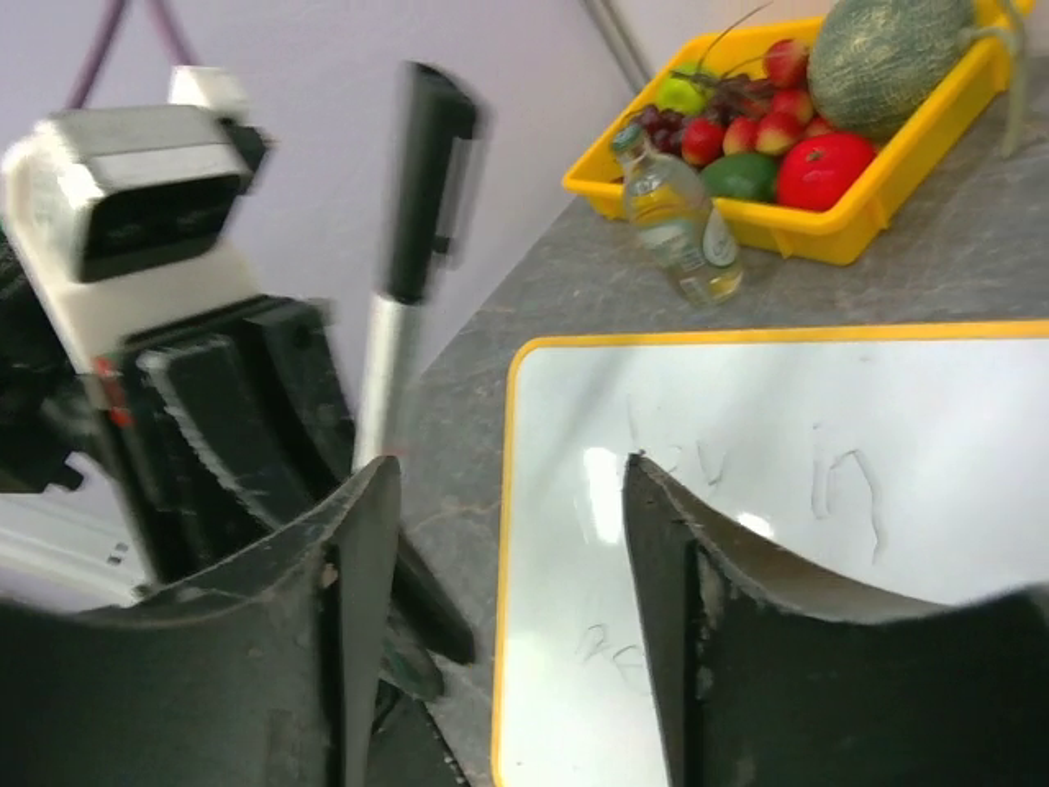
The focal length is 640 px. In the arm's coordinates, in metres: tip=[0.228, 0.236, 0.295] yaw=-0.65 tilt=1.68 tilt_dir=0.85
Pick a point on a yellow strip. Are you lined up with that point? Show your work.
Yellow strip: pixel (1025, 328)
Where the gripper would land if it went straight down: (851, 776)
Offset right in the picture ≈ 0.130 m
Offset up in the picture ≈ 0.066 m
Picture right, in the arm's axes = (cos(yaw), sin(yaw)) = (cos(-0.65), sin(-0.65)) = (0.796, -0.605)
Picture up, in the arm's axes = (-sin(yaw), cos(yaw)) = (0.605, 0.796)
Move = offset right × picture right + offset up × picture up = 0.130 × (0.796, -0.605) + 0.066 × (0.605, 0.796) = (0.143, -0.026) m
New position = tip + move = (0.228, 0.236) + (0.143, -0.026) = (0.371, 0.210) m
Length of the move = √(0.143² + (-0.026)²) = 0.145 m
Lined up (within 0.02 m)? 0.145 ≥ 0.02, so no
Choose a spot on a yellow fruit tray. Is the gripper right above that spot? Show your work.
Yellow fruit tray: pixel (836, 236)
Where the gripper would land if it went straight down: (851, 776)
Offset right in the picture ≈ 0.125 m (measured parallel to the ground, though from here the point appears left of the landing spot)
Offset up in the picture ≈ 0.325 m
Picture right, in the arm's axes = (cos(yaw), sin(yaw)) = (cos(-0.65), sin(-0.65)) = (0.796, -0.605)
Picture up, in the arm's axes = (-sin(yaw), cos(yaw)) = (0.605, 0.796)
Move = offset right × picture right + offset up × picture up = 0.125 × (0.796, -0.605) + 0.325 × (0.605, 0.796) = (0.296, 0.183) m
New position = tip + move = (0.228, 0.236) + (0.296, 0.183) = (0.524, 0.419) m
Length of the move = √(0.296² + 0.183²) = 0.348 m
Lined up (within 0.02 m)? 0.348 ≥ 0.02, so no
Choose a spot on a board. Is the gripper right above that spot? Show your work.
Board: pixel (882, 451)
Where the gripper would land if it went straight down: (851, 776)
Offset right in the picture ≈ 0.077 m
Offset up in the picture ≈ 0.059 m
Picture right, in the arm's axes = (cos(yaw), sin(yaw)) = (cos(-0.65), sin(-0.65)) = (0.796, -0.605)
Picture up, in the arm's axes = (-sin(yaw), cos(yaw)) = (0.605, 0.796)
Move = offset right × picture right + offset up × picture up = 0.077 × (0.796, -0.605) + 0.059 × (0.605, 0.796) = (0.097, 0.000) m
New position = tip + move = (0.228, 0.236) + (0.097, 0.000) = (0.325, 0.236) m
Length of the move = √(0.097² + 0.000²) = 0.097 m
Lined up (within 0.02 m)? 0.097 ≥ 0.02, so no
